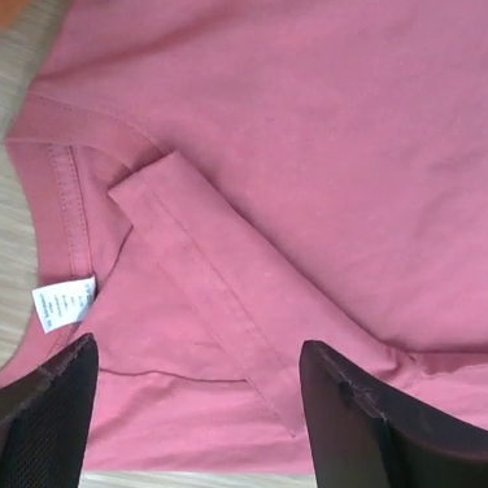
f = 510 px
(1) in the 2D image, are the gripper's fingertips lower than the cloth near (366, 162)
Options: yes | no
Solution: yes
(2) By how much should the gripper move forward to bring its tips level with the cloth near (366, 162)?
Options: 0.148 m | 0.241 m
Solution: 0.148 m
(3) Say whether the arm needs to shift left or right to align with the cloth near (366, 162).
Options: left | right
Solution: right
